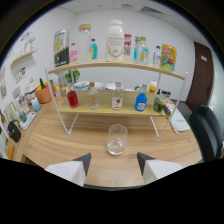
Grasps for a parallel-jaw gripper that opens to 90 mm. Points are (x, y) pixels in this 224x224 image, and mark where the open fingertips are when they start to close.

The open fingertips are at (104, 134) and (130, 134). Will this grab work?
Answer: Yes

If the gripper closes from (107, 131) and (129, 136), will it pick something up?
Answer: Yes

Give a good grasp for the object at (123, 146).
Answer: [[105, 135], [129, 138]]

